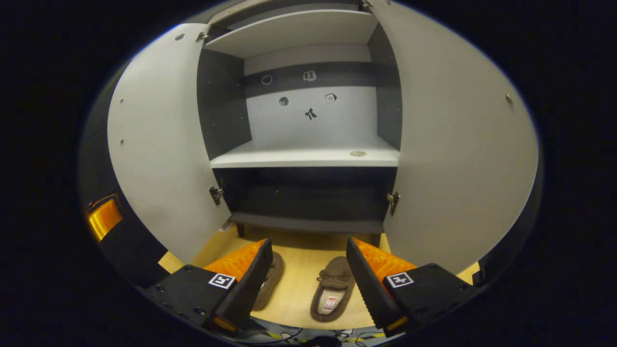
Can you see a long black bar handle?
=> Nope
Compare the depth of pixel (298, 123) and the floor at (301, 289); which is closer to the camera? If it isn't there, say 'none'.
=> Pretty sure it's the floor at (301, 289).
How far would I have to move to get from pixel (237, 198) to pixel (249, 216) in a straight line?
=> approx 93 mm
